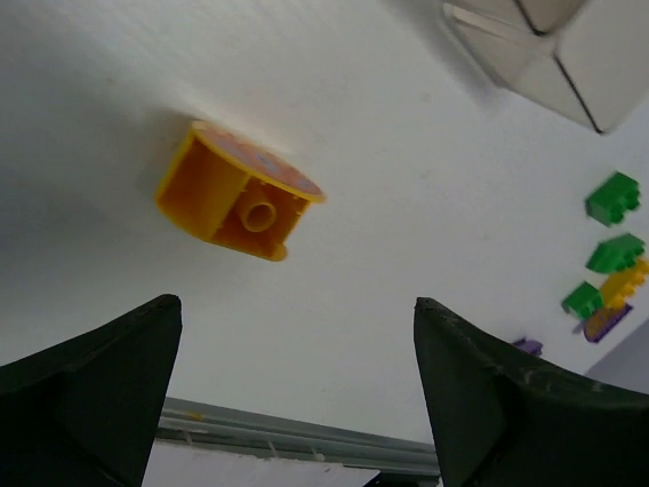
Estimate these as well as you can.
Question: please estimate depth for the spot at pixel 185,80
Report lengths in millimetres.
Answer: It's roughly 167 millimeters from the lens.

Question: please estimate depth for the spot at pixel 130,225
Report lengths in millimetres.
Answer: It's roughly 191 millimeters from the lens.

Question: please estimate depth for the spot at pixel 55,342
Report lengths in millimetres.
Answer: It's roughly 207 millimeters from the lens.

Question: please estimate depth for the spot at pixel 287,407
Report lengths in millimetres.
Answer: It's roughly 347 millimeters from the lens.

